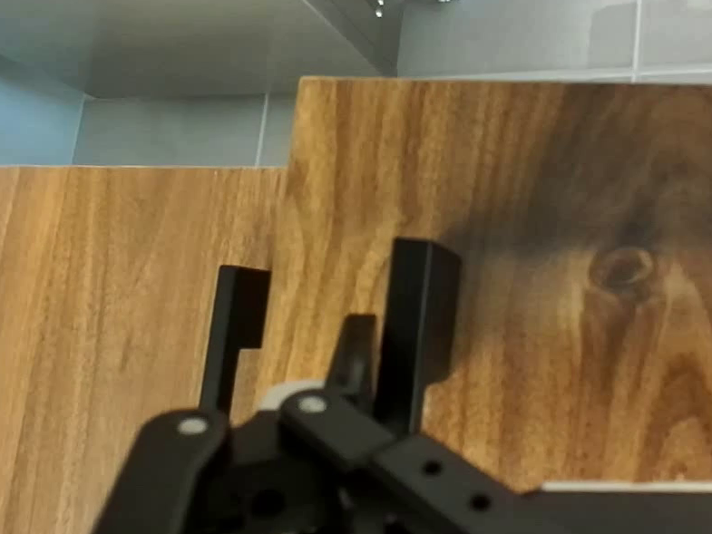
Using depth, how far is pixel (79, 85) from pixel (541, 1)?
(1) 55.3 centimeters
(2) 25.9 centimeters
1
Which one is closer up, pixel (206, 501) or pixel (25, 356)?
(1) pixel (206, 501)
(2) pixel (25, 356)
1
depth of pixel (197, 48)
(1) 242.5 centimeters
(2) 65.1 centimeters
(3) 467.8 centimeters
(4) 125.7 centimeters
2
